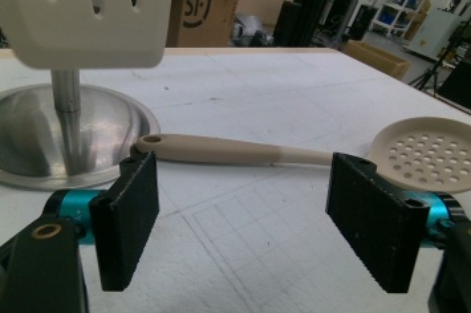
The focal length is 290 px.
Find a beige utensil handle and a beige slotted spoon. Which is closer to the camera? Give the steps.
Beige utensil handle: pixel (175, 147), depth ≈ 22.8 cm
Beige slotted spoon: pixel (434, 155), depth ≈ 28.8 cm
Depths: 22.8 < 28.8
Closer to the camera: beige utensil handle
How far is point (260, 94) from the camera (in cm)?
38.0
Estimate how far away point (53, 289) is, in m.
0.05
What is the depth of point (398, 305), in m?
0.18
